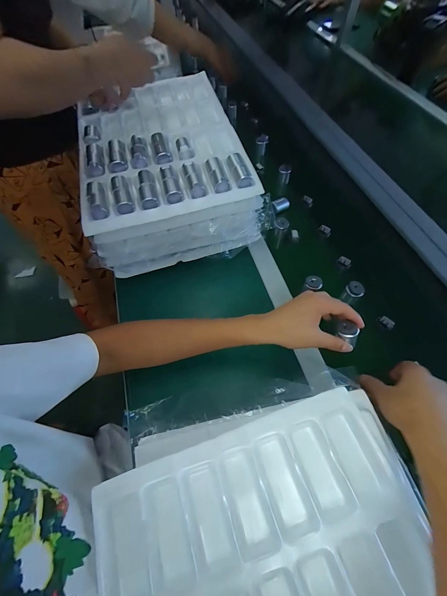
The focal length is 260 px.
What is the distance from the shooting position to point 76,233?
0.590 m

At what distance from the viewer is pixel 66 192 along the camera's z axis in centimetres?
55.3

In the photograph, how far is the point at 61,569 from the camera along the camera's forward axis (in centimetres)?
23.0

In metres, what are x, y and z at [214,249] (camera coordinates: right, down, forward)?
(-0.020, -0.103, 0.546)

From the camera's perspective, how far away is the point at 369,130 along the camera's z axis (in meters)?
1.254

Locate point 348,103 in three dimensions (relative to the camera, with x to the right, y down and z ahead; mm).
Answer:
(585, -905, 1202)

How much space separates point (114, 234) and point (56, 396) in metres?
0.269

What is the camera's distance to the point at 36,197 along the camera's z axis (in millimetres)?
523

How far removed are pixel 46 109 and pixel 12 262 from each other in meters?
1.592

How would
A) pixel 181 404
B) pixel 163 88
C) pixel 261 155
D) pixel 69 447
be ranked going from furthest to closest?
pixel 261 155 → pixel 163 88 → pixel 181 404 → pixel 69 447

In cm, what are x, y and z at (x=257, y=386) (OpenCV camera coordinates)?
(5.4, 14.0, 40.8)

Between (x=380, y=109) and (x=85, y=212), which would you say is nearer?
(x=85, y=212)

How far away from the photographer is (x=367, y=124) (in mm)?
1232

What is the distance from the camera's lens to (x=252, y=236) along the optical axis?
21.14 inches

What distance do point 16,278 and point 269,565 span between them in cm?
189.8

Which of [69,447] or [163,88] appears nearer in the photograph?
[69,447]

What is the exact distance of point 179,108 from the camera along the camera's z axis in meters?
0.609

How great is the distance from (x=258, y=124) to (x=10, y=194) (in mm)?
731

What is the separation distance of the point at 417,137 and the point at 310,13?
79.1 cm

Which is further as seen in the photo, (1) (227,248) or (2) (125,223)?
(1) (227,248)

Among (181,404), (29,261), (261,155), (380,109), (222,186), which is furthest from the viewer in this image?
(29,261)

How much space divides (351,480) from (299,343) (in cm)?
16.4

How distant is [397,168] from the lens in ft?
4.366
